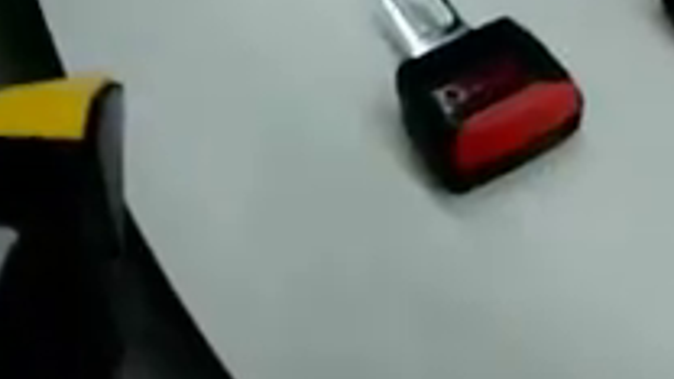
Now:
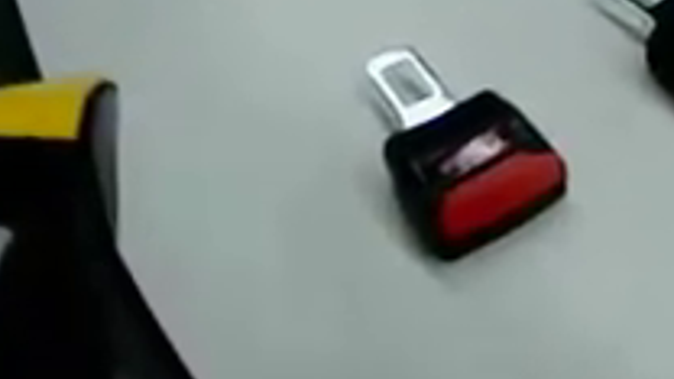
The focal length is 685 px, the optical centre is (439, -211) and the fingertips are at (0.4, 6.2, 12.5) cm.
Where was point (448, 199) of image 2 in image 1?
[461, 129]
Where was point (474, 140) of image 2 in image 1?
[490, 70]
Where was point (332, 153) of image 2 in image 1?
[340, 80]
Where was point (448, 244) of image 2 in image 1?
[459, 176]
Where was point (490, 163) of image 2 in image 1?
[507, 93]
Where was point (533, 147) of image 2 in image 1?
[550, 76]
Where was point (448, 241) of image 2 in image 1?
[459, 173]
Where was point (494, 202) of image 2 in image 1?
[508, 133]
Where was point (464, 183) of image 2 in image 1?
[479, 113]
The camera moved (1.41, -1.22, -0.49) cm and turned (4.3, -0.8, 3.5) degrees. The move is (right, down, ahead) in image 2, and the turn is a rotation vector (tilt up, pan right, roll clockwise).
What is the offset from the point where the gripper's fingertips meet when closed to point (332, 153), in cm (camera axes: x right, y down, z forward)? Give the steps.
Match in image 1: (340, 80)
Lens distortion: too large to triangulate
Estimated depth ≈ 22.7 cm
Right of the camera ≈ -4.0 cm
Down from the camera ≈ 13.6 cm
From the fingertips = (right, down, depth) − fingertips = (-4.0, 13.6, 22.7) − (0.4, 6.2, 12.5) = (-4.4, 7.4, 10.2) cm
Between the fingers? no
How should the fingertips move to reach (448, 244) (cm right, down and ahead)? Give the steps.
Match in image 1: (459, 176)
Lens distortion: too large to triangulate
Estimated depth ≈ 18.0 cm
Right of the camera ≈ 0.3 cm
Down from the camera ≈ 14.2 cm
From the fingertips = (right, down, depth) − fingertips = (0.3, 14.2, 18.0) − (0.4, 6.2, 12.5) = (-0.1, 8.0, 5.5) cm
Between the fingers? no
